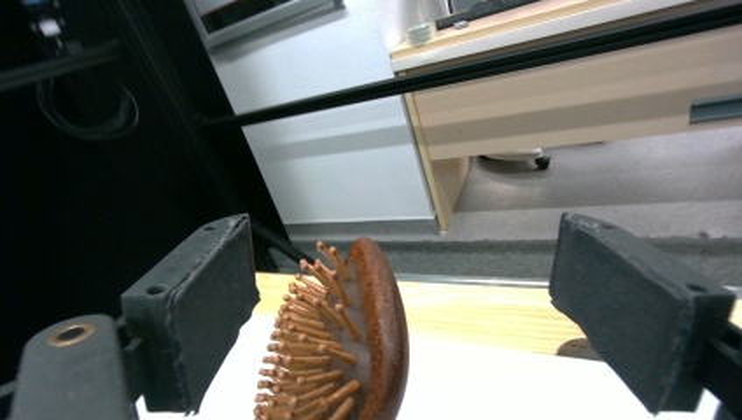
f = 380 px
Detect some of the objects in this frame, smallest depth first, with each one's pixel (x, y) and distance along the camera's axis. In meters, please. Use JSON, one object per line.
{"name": "brown wooden hairbrush", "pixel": [338, 347], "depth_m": 0.125}
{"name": "wooden desk", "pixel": [525, 319], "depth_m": 0.372}
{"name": "wooden desk", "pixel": [646, 90], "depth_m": 1.071}

